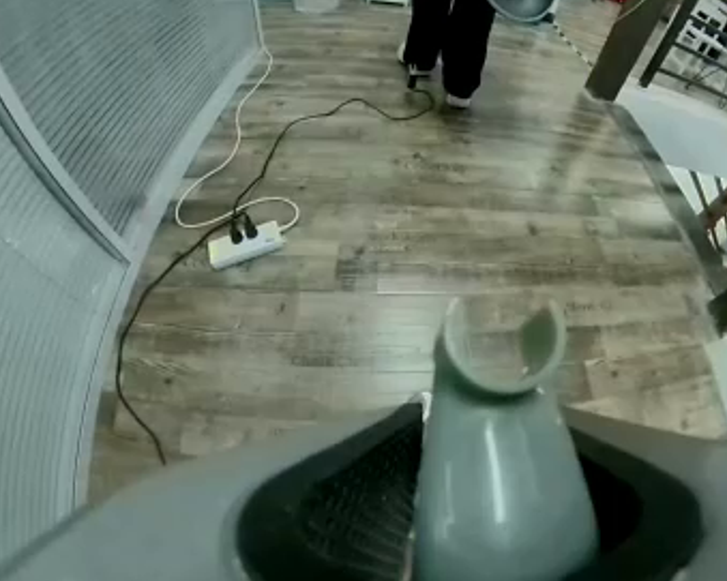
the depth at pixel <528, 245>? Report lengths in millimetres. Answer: 935 millimeters or so.
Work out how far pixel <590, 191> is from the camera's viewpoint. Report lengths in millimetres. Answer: 1031 millimeters from the camera.
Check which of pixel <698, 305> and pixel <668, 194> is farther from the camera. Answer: Pixel <668, 194>.
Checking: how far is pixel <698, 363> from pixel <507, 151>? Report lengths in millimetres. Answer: Roughly 1073 millimeters.
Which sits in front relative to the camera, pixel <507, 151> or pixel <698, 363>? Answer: It looks like pixel <698, 363> is nearer.
